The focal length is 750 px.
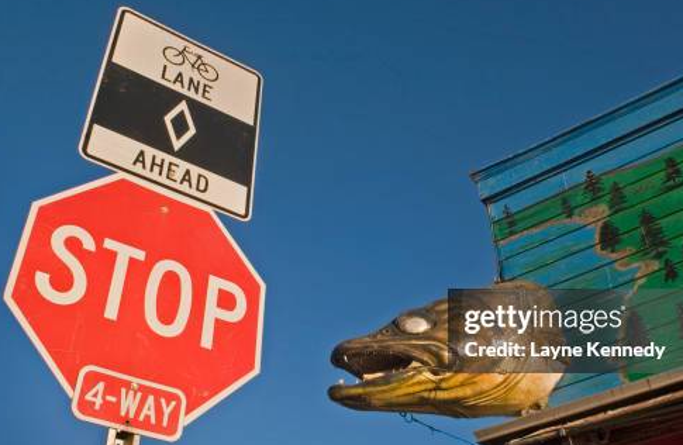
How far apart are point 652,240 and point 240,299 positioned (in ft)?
27.3

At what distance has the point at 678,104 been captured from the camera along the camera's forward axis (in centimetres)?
1089

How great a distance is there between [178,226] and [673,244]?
842 centimetres

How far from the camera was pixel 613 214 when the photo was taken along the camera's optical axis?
1067 centimetres

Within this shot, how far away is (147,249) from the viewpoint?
3048mm

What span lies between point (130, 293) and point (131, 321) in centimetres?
12

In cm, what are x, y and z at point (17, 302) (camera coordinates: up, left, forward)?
(-27, 109, 259)

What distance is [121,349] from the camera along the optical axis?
2.72 m

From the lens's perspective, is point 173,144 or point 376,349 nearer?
point 173,144

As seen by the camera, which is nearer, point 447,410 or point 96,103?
point 96,103

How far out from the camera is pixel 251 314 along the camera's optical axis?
10.7 feet

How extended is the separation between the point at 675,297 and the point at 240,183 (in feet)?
25.2

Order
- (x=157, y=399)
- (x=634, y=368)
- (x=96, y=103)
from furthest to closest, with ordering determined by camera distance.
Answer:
(x=634, y=368) → (x=96, y=103) → (x=157, y=399)

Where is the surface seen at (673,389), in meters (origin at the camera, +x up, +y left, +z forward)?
(-1.94, -3.87, 8.59)

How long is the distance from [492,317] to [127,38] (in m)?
8.22

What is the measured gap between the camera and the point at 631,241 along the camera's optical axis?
1031 centimetres

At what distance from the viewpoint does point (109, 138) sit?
3.23m

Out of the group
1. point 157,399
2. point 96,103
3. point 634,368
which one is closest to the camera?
point 157,399

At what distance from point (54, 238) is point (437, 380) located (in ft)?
27.1

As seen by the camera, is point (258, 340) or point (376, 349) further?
point (376, 349)

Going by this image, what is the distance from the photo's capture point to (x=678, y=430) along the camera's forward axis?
8.59 metres

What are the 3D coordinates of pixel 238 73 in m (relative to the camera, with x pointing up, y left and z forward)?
(0.77, 0.53, 3.94)

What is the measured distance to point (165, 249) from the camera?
3.11 m
